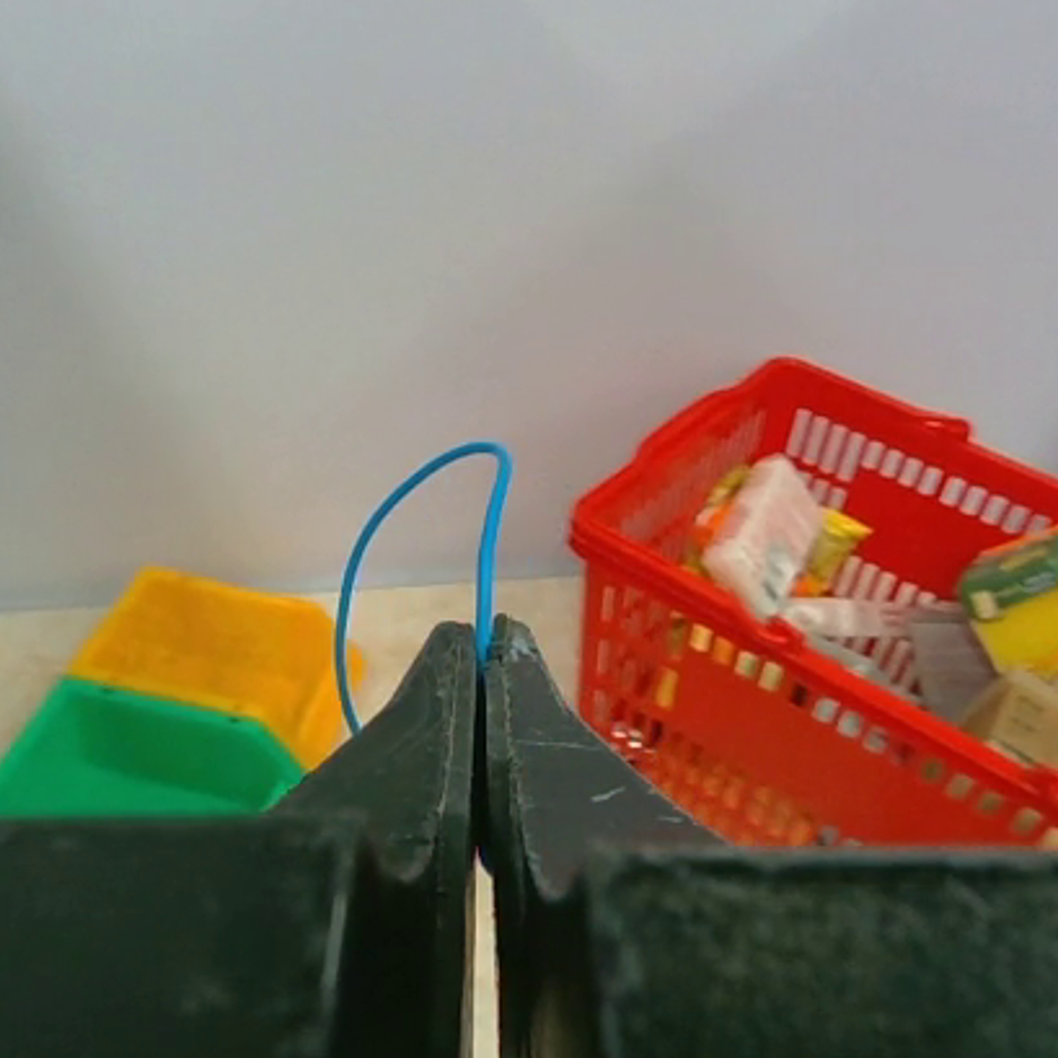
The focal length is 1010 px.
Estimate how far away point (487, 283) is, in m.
0.760
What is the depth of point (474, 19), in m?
0.641
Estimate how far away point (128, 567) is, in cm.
84.7
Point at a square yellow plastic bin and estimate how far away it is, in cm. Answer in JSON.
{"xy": [192, 642], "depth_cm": 79.2}
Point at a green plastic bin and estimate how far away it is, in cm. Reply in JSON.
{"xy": [99, 748], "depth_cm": 69.8}
